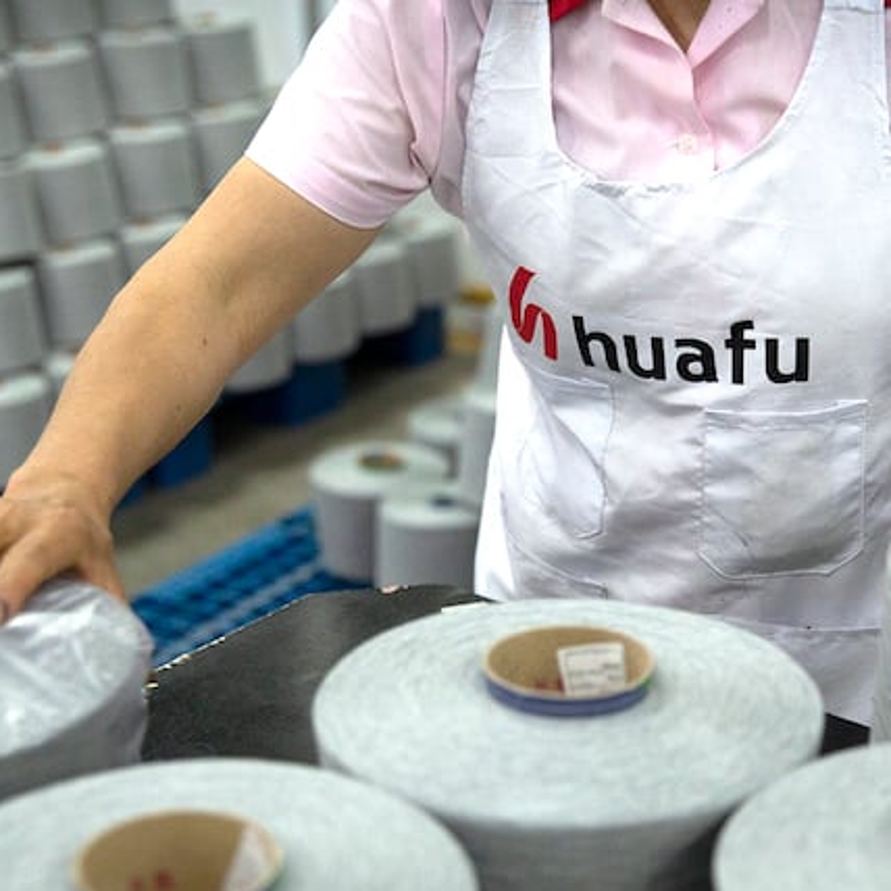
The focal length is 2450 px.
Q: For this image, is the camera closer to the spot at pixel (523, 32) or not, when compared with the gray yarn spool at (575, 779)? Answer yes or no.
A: no
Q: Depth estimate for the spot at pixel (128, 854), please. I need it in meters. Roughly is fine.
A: It's 0.84 m away.
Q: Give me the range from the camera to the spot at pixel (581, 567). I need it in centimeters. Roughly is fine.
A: About 127 cm.
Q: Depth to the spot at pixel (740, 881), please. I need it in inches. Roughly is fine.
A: Roughly 32 in.
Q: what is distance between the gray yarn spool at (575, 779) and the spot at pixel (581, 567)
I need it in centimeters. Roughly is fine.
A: Roughly 41 cm in a straight line.
